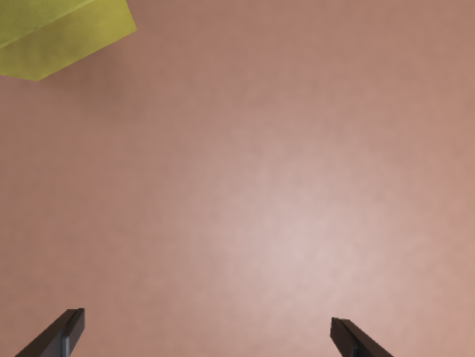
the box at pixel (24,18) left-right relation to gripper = Left
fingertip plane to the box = 3.8 centimetres
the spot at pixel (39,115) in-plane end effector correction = Left 8.9 centimetres, up 5.7 centimetres
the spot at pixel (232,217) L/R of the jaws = Right
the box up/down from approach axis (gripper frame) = Up 8.8 centimetres
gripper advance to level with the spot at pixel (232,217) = 13.0 centimetres
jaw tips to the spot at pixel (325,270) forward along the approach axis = 13.6 centimetres
